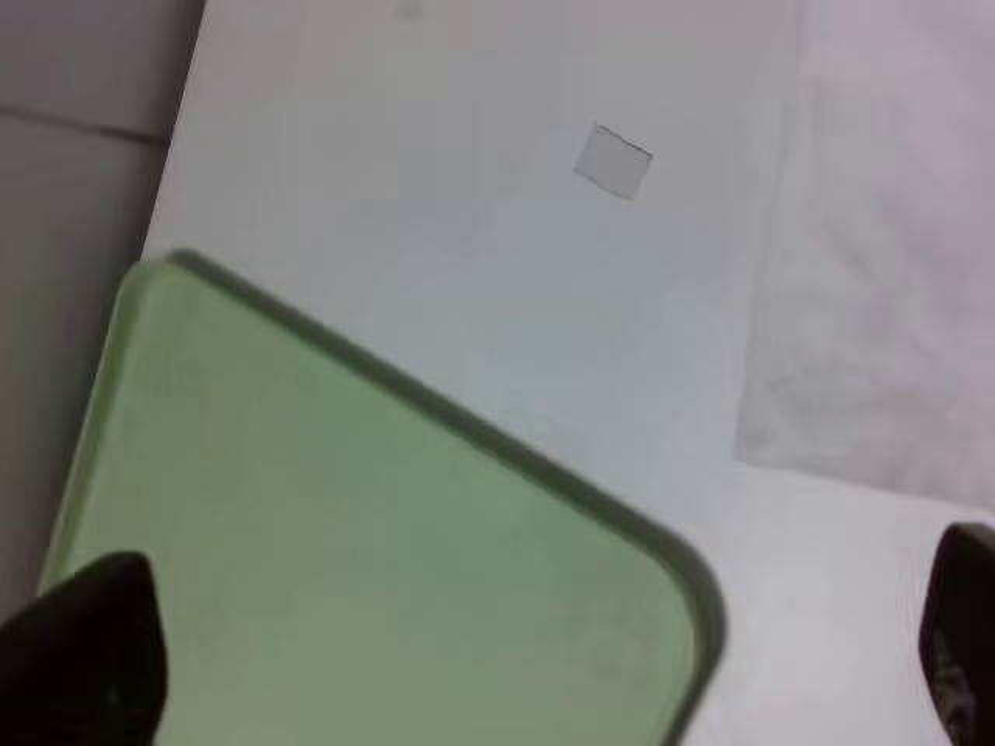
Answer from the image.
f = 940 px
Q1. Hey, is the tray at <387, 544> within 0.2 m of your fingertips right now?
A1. no

